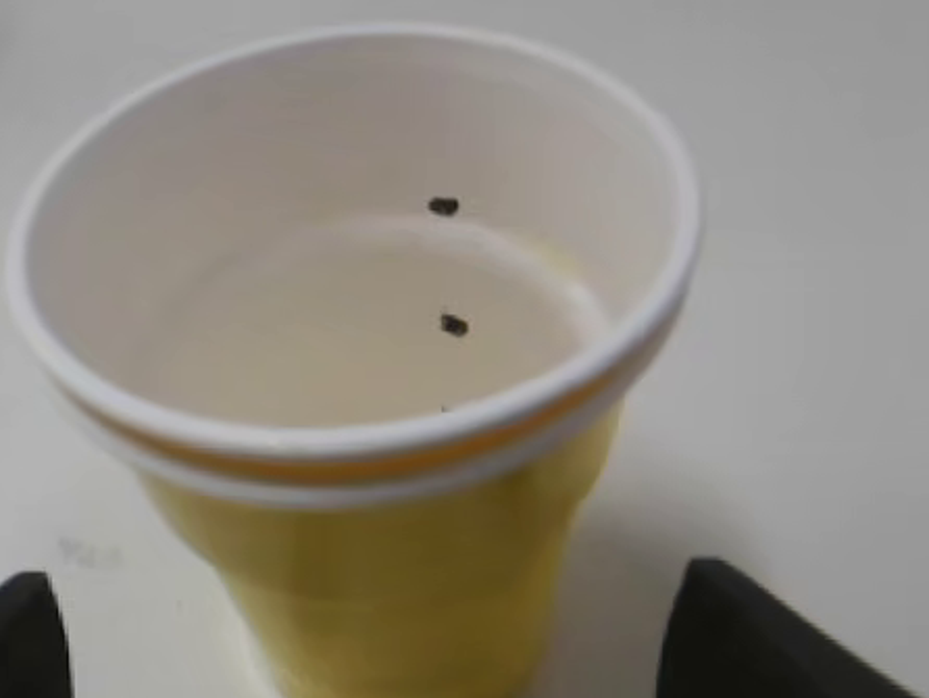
**Question:** Please give the three-axis offset from the jaws to the cup at pixel [355, 280].
**Answer:** Left by 1 mm, then up by 36 mm, then forward by 36 mm.

